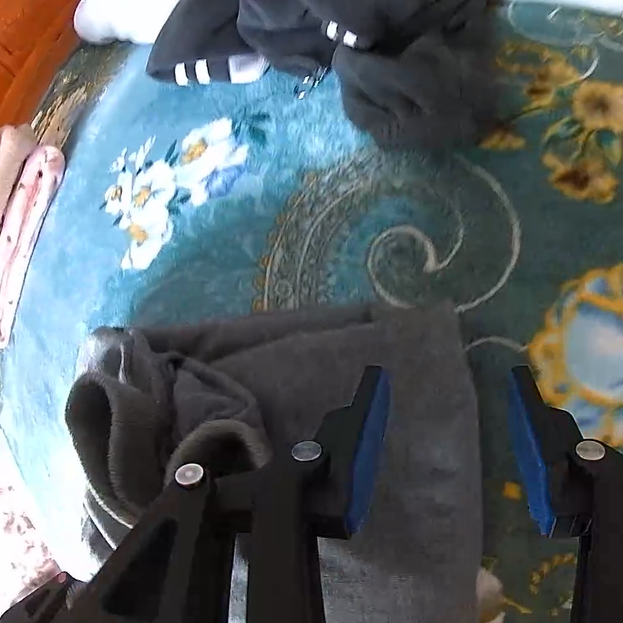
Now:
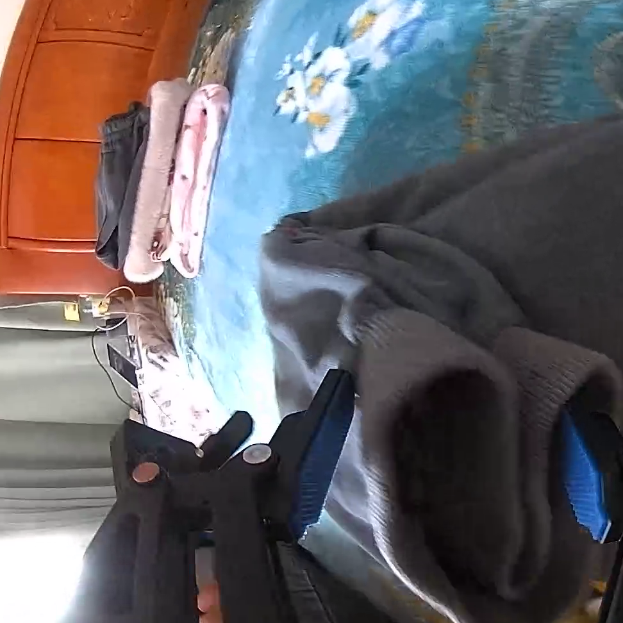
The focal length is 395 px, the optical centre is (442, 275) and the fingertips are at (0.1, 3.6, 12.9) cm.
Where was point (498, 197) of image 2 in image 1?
[275, 361]
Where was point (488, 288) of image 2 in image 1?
[253, 431]
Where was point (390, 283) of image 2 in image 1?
[182, 411]
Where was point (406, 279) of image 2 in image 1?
[194, 411]
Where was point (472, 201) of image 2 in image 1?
[254, 358]
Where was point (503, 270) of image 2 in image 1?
[267, 419]
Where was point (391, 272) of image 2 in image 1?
[185, 401]
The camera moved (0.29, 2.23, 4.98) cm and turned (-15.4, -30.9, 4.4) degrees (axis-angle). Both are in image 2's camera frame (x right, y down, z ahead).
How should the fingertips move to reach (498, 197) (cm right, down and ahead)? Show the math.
In image 1: (275, 361)
Lens distortion: too large to triangulate
Depth ≈ 15.2 cm
Right of the camera = (x - centre x) · depth / focal length = (498 - 442) · 15.2 / 395 = 2.2 cm
Down from the camera = (y - centre y) · depth / focal length = (197 - 275) · 15.2 / 395 = -3.0 cm
From the fingertips = (right, down, depth) - fingertips = (2.2, -3.0, 15.2) - (0.1, 3.6, 12.9) = (2.1, -6.6, 2.3) cm
If I closed now, would that point be between the fingertips? no
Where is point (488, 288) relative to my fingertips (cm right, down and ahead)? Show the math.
In image 1: (253, 431)
Lens distortion: too large to triangulate
Depth ≈ 14.2 cm
Right of the camera = (x - centre x) · depth / focal length = (488 - 442) · 14.2 / 395 = 1.7 cm
Down from the camera = (y - centre y) · depth / focal length = (288 - 275) · 14.2 / 395 = 0.5 cm
From the fingertips = (right, down, depth) - fingertips = (1.7, 0.5, 14.2) - (0.1, 3.6, 12.9) = (1.6, -3.1, 1.3) cm
If I closed now, would that point be between the fingertips? no
